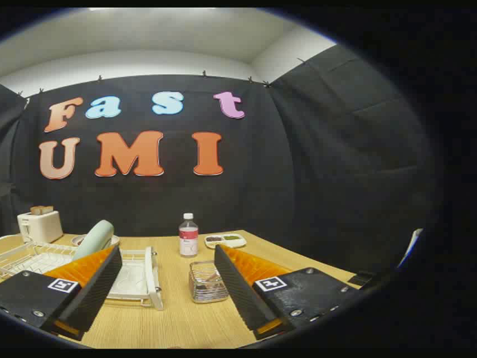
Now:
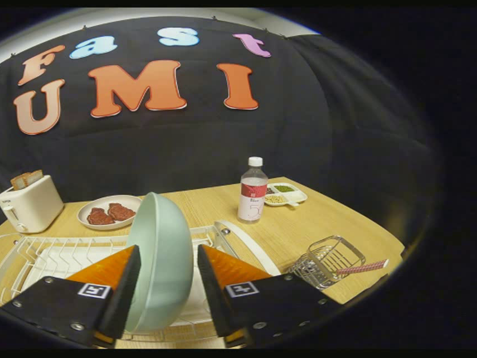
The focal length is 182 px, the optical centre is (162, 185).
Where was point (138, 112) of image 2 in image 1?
[128, 176]
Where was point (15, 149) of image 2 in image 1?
[33, 185]
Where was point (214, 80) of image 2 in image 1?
[190, 147]
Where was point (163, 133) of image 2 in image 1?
[144, 192]
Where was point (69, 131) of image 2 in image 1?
[77, 182]
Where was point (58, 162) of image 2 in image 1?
[65, 204]
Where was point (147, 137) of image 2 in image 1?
[132, 194]
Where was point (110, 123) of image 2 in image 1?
[108, 181]
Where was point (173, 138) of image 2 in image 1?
[151, 196]
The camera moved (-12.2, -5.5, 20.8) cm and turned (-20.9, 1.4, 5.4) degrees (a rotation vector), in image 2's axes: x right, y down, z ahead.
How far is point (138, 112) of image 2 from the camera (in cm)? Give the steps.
In image 1: (128, 176)
Lens distortion: too large to triangulate
Depth ≈ 60.3 cm
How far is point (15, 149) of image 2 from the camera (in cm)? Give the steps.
In image 1: (33, 185)
Lens distortion: too large to triangulate
Depth ≈ 63.2 cm
